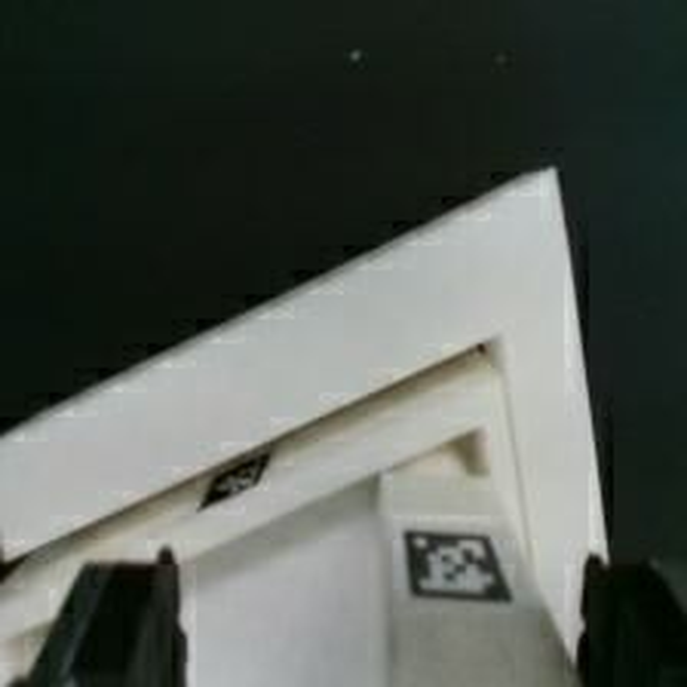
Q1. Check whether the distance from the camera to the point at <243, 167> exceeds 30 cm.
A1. nope

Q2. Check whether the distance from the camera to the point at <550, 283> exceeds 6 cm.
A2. yep

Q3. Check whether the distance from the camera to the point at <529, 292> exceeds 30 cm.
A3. nope

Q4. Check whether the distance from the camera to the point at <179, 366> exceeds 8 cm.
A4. yep

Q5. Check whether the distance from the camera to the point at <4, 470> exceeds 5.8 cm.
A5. yep

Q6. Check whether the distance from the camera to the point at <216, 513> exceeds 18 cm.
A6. nope

